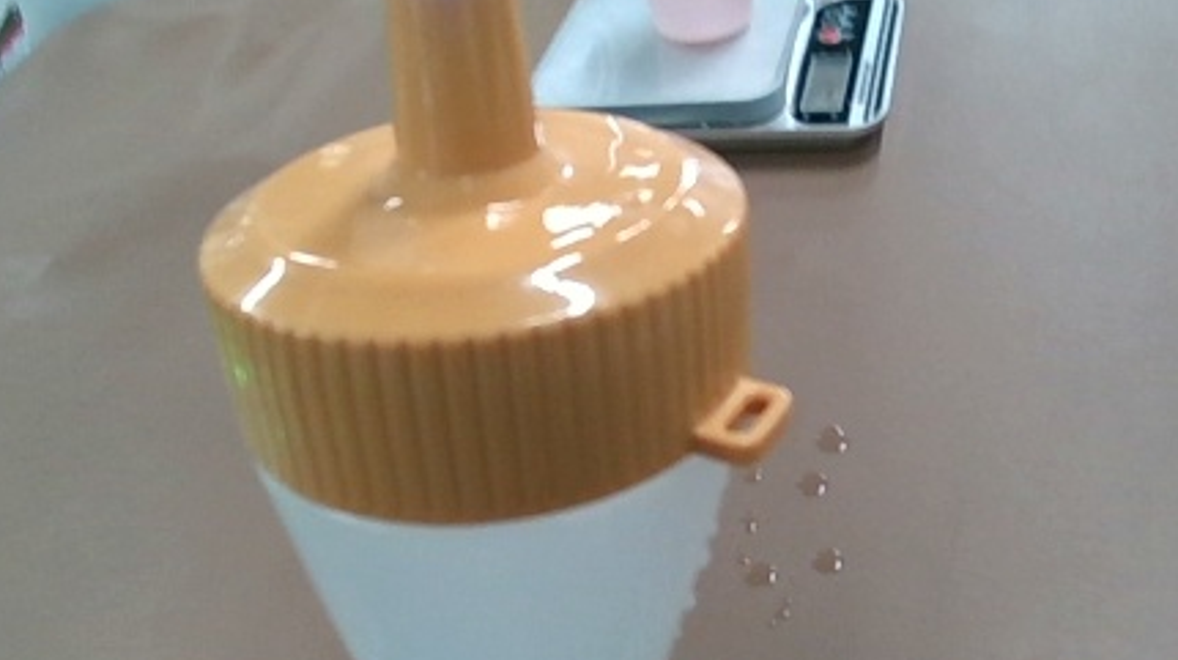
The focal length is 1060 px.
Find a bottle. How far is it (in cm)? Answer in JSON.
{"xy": [483, 297], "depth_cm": 8.5}
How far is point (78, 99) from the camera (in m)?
0.80
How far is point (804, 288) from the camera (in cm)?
48.5
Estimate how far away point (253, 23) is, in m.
0.83
